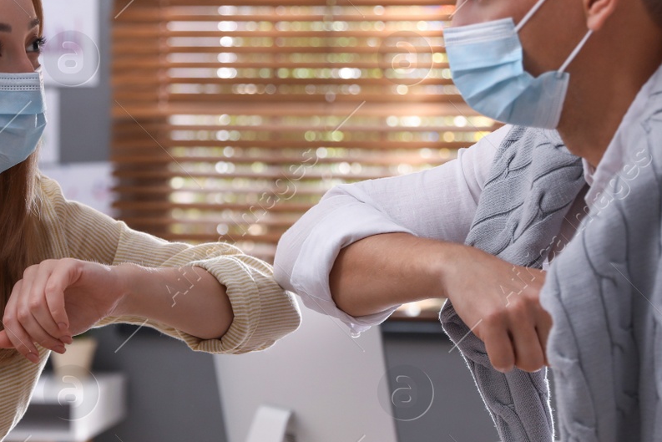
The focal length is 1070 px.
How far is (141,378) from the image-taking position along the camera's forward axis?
3569 millimetres

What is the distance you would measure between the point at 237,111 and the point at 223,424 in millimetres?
1051

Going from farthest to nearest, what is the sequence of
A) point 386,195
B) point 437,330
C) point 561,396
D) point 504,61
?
point 437,330 > point 386,195 > point 504,61 > point 561,396

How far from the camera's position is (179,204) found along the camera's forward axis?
3.57 metres

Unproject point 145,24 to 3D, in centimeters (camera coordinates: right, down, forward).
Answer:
(-63, -66, 358)

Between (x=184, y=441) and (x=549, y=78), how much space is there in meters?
2.73

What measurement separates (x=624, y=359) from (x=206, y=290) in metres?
0.65

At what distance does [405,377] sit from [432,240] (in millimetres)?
2449

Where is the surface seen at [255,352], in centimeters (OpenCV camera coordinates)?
(-13, 22, 178)

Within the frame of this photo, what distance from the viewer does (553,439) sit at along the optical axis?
1236mm

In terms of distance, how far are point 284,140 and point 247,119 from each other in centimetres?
15

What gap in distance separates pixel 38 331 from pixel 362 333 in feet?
1.71

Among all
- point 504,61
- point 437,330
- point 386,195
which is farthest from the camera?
point 437,330

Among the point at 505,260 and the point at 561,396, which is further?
the point at 505,260

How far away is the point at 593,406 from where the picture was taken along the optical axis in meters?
0.90

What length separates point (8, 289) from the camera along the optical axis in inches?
53.1

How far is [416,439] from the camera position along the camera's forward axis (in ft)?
11.6

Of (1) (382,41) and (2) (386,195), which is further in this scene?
(1) (382,41)

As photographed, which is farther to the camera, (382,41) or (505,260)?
(382,41)

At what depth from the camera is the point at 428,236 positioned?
1.38 m

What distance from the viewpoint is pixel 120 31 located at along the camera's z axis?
356 cm

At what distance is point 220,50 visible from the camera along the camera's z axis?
358cm

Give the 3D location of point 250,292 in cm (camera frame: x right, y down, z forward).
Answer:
(-11, 10, 143)
